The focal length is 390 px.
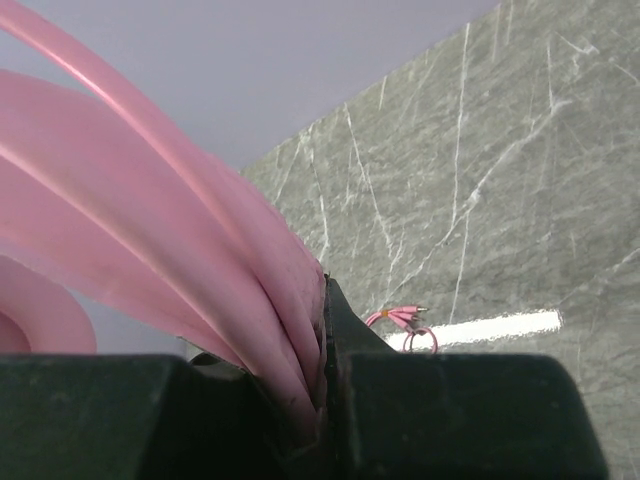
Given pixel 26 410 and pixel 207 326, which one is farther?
pixel 207 326

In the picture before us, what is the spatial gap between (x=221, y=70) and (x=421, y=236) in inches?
16.83

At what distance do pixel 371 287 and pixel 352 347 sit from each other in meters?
0.515

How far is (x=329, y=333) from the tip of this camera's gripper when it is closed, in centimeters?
5.8

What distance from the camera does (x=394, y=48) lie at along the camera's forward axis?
2.049ft

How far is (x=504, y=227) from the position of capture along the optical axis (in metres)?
0.473

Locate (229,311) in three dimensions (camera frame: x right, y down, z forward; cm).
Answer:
(-1.8, 1.4, 7.2)

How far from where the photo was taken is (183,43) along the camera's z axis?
1.969 ft

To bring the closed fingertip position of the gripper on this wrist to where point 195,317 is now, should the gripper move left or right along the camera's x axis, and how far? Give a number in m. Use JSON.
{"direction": "left", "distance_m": 0.020}

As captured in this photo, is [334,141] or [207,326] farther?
[334,141]

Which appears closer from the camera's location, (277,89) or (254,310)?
(254,310)

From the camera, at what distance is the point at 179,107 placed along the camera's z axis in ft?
2.412

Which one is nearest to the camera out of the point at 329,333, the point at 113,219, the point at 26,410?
the point at 26,410

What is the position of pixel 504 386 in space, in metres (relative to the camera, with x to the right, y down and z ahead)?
(0.015, 0.012, 0.032)

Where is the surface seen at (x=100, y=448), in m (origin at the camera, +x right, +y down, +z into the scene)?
(-0.017, 0.016, 0.029)

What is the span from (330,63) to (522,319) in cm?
48.5

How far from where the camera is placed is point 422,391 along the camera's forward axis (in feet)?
0.105

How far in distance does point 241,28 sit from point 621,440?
2.207 ft

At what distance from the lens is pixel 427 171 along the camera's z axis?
57.0cm

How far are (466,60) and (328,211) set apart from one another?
31.8 centimetres

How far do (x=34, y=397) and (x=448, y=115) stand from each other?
0.601 metres

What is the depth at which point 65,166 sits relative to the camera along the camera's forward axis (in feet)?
0.211

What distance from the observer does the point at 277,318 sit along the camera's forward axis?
89mm

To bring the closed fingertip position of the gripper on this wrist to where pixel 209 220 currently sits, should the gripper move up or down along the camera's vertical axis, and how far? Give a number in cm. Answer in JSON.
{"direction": "up", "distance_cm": 2.2}

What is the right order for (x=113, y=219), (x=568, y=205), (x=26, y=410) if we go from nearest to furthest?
1. (x=26, y=410)
2. (x=113, y=219)
3. (x=568, y=205)

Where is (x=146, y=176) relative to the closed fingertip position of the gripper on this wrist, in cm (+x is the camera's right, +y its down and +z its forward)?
(-3.0, -3.0, -7.3)

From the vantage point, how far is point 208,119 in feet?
2.524
